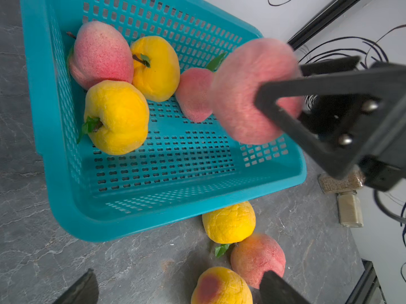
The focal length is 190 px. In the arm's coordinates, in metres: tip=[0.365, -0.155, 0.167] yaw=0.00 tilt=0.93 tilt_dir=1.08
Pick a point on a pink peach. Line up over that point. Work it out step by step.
Pink peach: pixel (246, 88)
Going straight down, the gripper lands at: (107, 256)
Offset right in the picture ≈ 0.052 m
Offset up in the picture ≈ 0.119 m
Picture right, in the arm's axes = (cos(yaw), sin(yaw)) = (cos(0.00), sin(0.00)) = (1.000, 0.000)
Picture up, in the arm's axes = (-sin(yaw), cos(yaw)) = (0.000, 1.000)
Move = offset right × picture right + offset up × picture up = 0.052 × (1.000, 0.000) + 0.119 × (0.000, 1.000) = (0.052, 0.119) m
Target = tip + move = (0.365, -0.155) + (0.052, 0.119) = (0.417, -0.036) m
Distance to move = √(0.052² + 0.119²) = 0.130 m
Lined up to begin with (within 0.02 m)? 0.130 ≥ 0.02, so no
